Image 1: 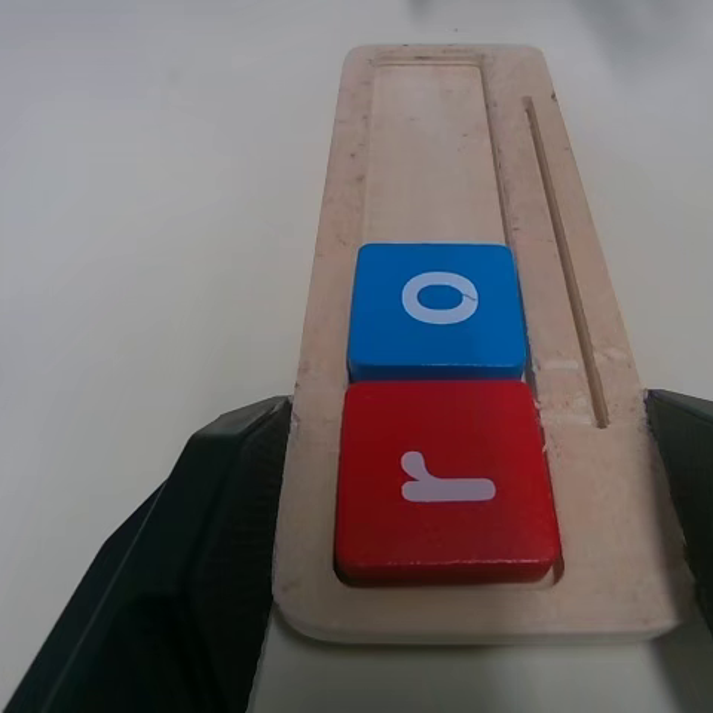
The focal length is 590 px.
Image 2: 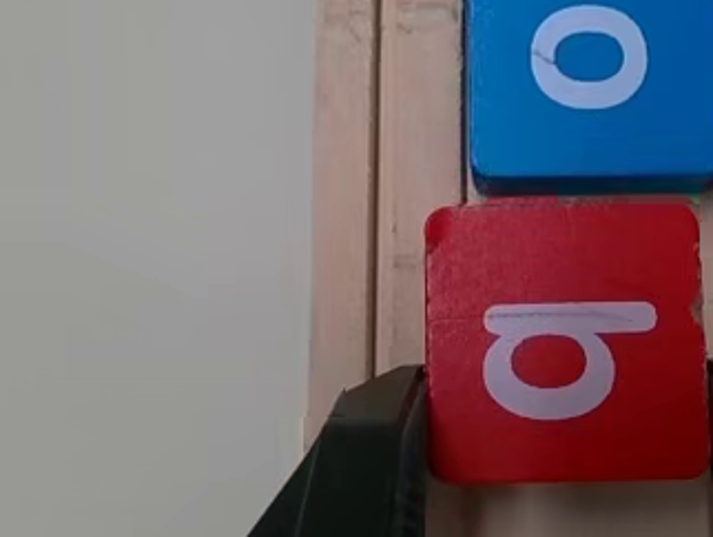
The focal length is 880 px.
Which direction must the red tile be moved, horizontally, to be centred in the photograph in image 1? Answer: left
